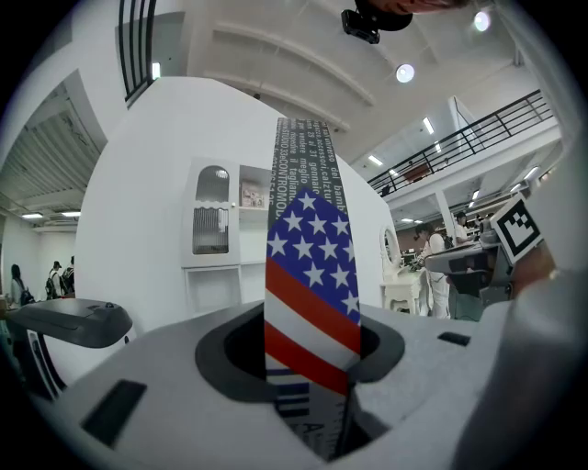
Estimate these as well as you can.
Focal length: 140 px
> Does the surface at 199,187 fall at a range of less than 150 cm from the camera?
yes
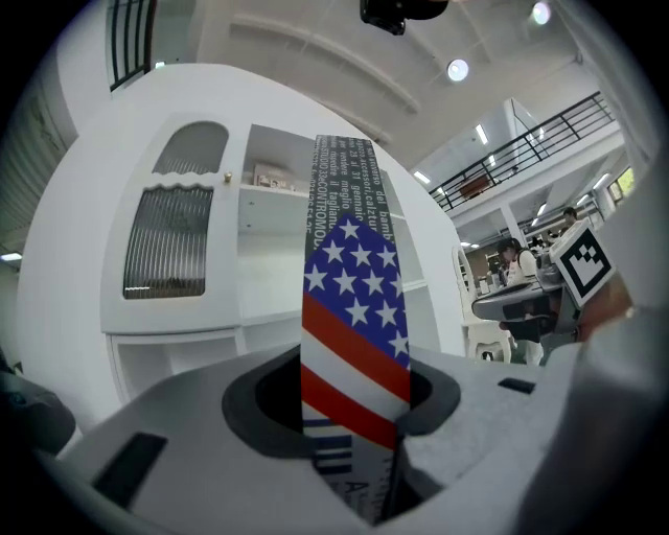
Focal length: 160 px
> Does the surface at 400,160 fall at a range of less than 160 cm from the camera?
no
